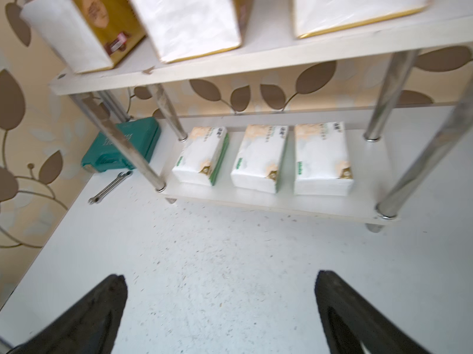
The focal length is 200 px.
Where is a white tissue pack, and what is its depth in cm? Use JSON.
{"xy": [256, 168], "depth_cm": 38.1}
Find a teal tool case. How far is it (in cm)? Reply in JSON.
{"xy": [103, 157], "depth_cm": 67.3}
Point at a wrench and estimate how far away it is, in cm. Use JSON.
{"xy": [122, 176], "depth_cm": 65.9}
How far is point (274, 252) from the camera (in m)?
0.405
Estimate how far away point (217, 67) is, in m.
0.187
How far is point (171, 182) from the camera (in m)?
0.500
